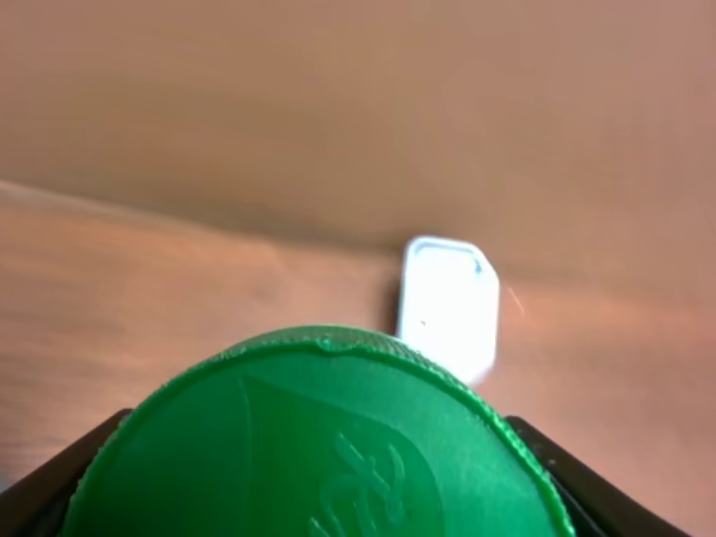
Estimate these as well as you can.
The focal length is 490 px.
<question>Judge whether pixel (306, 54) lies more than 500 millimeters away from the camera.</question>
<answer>No.</answer>
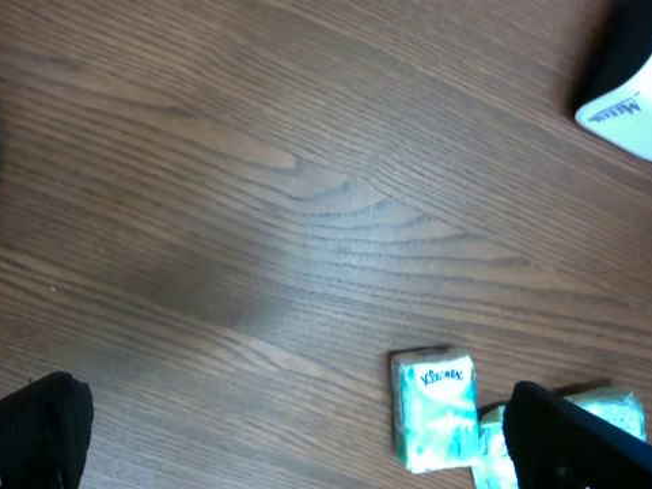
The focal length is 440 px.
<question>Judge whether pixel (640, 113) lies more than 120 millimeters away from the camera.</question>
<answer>Yes.</answer>
